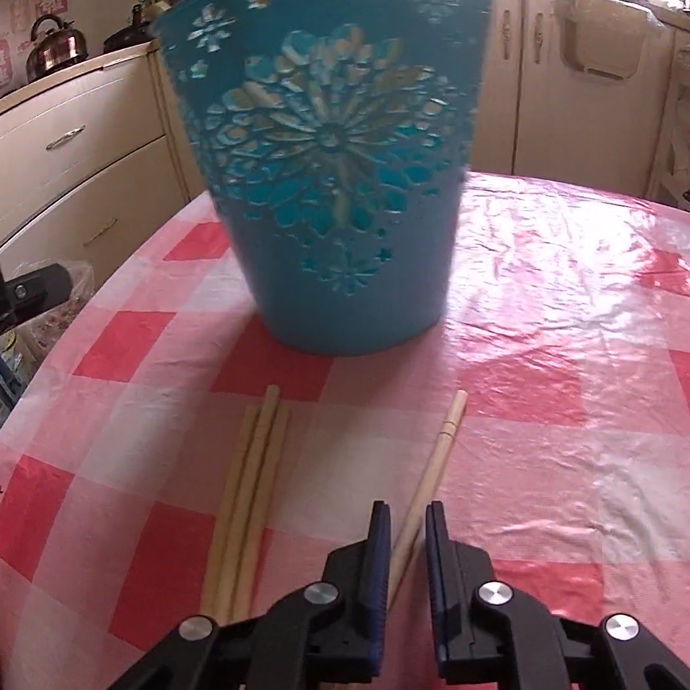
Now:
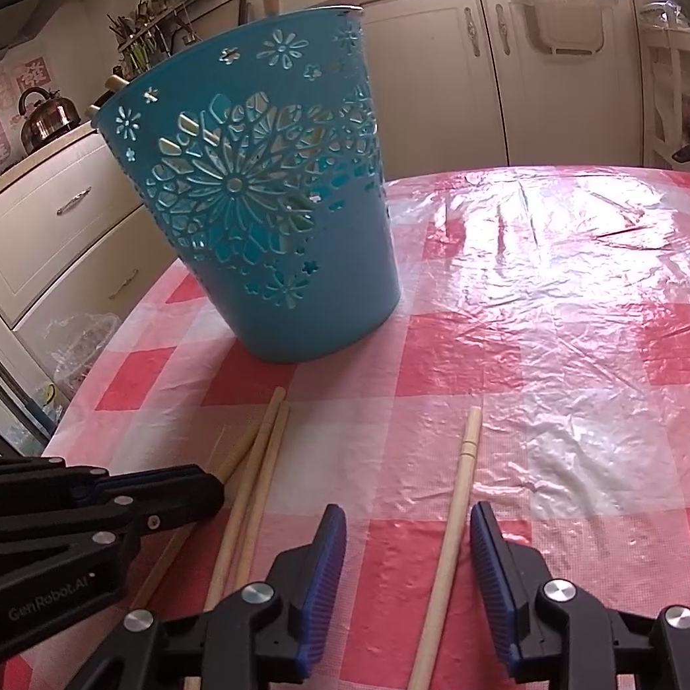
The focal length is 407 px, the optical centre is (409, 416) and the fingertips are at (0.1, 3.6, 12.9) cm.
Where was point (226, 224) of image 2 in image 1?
[306, 182]
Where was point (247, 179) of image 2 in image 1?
[349, 136]
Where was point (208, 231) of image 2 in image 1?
[277, 186]
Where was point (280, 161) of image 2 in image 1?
[392, 125]
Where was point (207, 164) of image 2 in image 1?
[304, 103]
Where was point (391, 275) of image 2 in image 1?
[448, 276]
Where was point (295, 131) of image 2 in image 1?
[420, 96]
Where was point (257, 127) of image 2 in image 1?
[379, 78]
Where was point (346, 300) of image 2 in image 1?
[404, 296]
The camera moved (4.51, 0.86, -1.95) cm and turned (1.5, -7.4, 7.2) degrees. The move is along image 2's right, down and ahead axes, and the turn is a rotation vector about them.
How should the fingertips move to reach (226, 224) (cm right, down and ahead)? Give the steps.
In image 1: (306, 182)
Lens distortion: too large to triangulate
Depth by eye ≈ 13.8 cm
Right of the camera ≈ -7.4 cm
Down from the camera ≈ -7.7 cm
Offset = (right, down, depth) − fingertips = (-7.4, -7.7, 13.8) − (0.1, 3.6, 12.9) = (-7.5, -11.3, 0.9) cm
If I closed now, would that point be between the fingertips? no
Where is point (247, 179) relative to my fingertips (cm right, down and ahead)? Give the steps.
In image 1: (349, 136)
Lens distortion: too large to triangulate
Depth by eye ≈ 12.4 cm
Right of the camera ≈ -6.1 cm
Down from the camera ≈ -8.8 cm
Offset = (right, down, depth) − fingertips = (-6.1, -8.8, 12.4) − (0.1, 3.6, 12.9) = (-6.2, -12.4, -0.5) cm
If I closed now, would that point be between the fingertips? no
